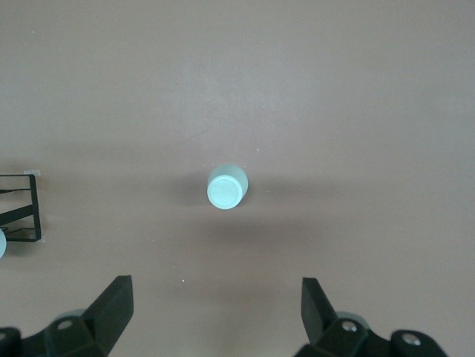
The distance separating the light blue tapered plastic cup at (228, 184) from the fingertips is 30.0cm.
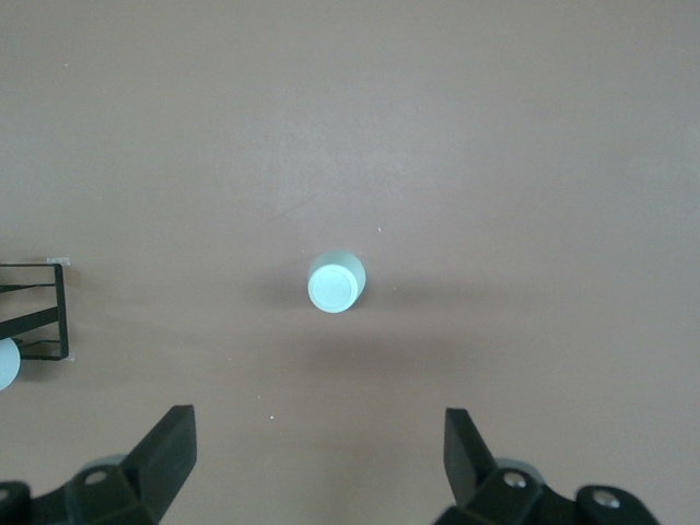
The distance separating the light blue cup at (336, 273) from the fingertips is 31.1cm.
